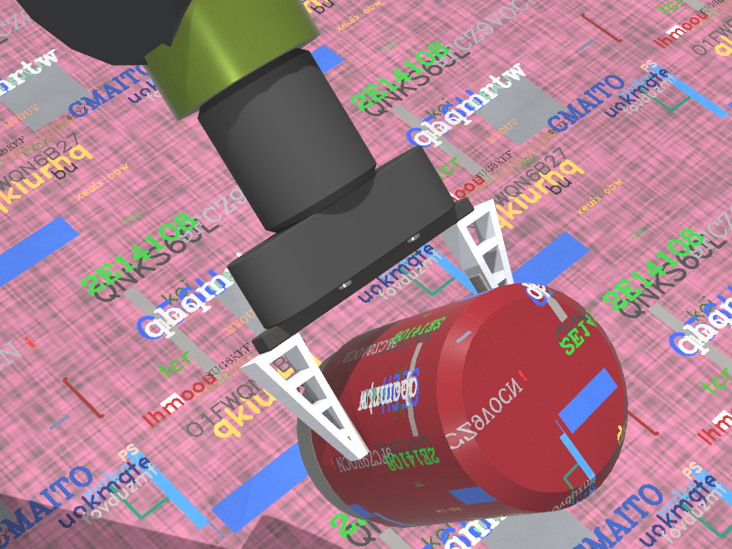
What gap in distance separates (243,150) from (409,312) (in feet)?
1.47

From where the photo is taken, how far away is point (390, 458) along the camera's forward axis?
55.3 centimetres

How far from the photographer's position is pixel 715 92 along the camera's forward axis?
3.639 ft

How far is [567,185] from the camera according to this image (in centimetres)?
105.7

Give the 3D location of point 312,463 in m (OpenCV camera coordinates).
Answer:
(-0.020, 0.071, 0.608)

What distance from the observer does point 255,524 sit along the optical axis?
0.90 metres

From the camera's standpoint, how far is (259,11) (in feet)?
1.78

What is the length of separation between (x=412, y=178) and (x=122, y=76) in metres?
0.58

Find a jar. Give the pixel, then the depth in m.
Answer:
(474, 412), 0.518 m

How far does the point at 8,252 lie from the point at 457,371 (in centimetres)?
56.1

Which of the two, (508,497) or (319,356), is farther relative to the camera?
(319,356)

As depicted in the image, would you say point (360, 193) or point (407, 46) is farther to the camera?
point (407, 46)

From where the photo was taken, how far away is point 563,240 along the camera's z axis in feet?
3.38

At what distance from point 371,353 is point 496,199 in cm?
48.8

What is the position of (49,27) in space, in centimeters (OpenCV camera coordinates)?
(-11.2, -8.7, 57.0)

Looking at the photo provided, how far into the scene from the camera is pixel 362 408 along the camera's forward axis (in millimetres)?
563

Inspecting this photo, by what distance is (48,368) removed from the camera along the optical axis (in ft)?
3.17

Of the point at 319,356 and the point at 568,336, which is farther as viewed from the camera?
the point at 319,356
